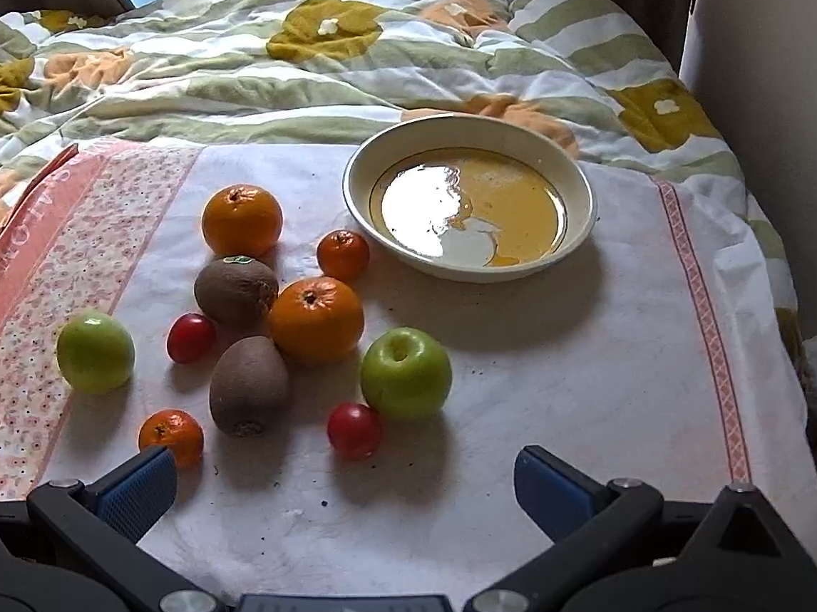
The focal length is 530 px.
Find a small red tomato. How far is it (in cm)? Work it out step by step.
Pixel: (352, 425)
Edges: (354, 403), (354, 459)
Span in the image = 459 - 403 = 56 px
Physical span ≈ 3.1 cm
Depth = focal length · physical span / span in the image = 530 · 3.1 / 56 = 29.3 cm
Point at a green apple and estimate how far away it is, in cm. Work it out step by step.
Pixel: (407, 373)
Edges: (406, 327), (406, 419)
Span in the image = 419 - 327 = 92 px
Physical span ≈ 5.2 cm
Depth = focal length · physical span / span in the image = 530 · 5.2 / 92 = 30.0 cm
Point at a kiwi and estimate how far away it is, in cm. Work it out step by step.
Pixel: (249, 392)
Edges: (209, 386), (289, 386)
Span in the image = 289 - 209 = 80 px
Physical span ≈ 4.8 cm
Depth = focal length · physical span / span in the image = 530 · 4.8 / 80 = 31.8 cm
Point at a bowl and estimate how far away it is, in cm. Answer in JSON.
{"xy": [439, 132], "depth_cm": 46.1}
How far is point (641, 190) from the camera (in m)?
0.423
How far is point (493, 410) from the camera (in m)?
0.316
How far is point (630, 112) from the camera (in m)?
0.803
